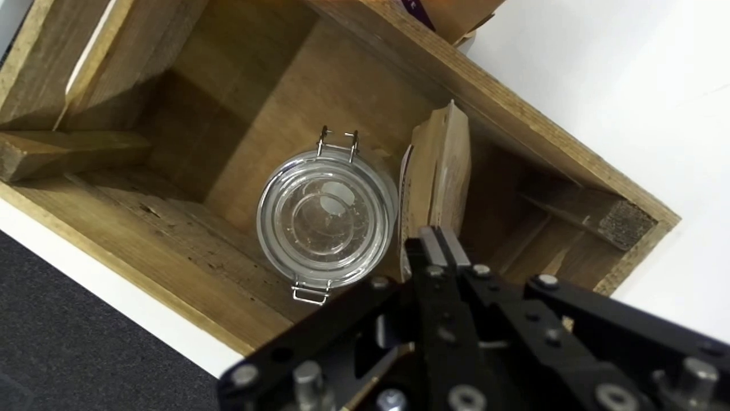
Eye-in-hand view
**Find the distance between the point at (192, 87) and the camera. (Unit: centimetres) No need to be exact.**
About 35 cm from the camera.

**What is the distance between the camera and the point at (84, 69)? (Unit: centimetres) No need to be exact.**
Somewhere near 26 cm.

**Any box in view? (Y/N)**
Y

